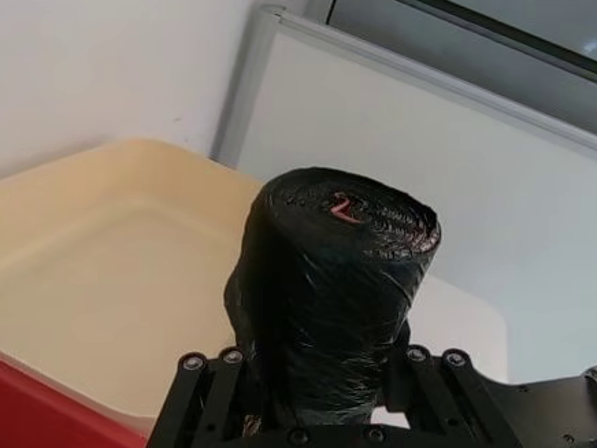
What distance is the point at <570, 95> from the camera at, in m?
Around 0.891 meters.
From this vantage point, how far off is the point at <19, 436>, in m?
Around 0.319 meters.
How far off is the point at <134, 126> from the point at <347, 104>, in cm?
Around 31.7 centimeters.
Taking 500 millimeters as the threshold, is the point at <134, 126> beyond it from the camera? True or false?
True.
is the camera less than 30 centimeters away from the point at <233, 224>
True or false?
False.
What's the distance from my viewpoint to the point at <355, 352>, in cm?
Around 15.5 centimeters.
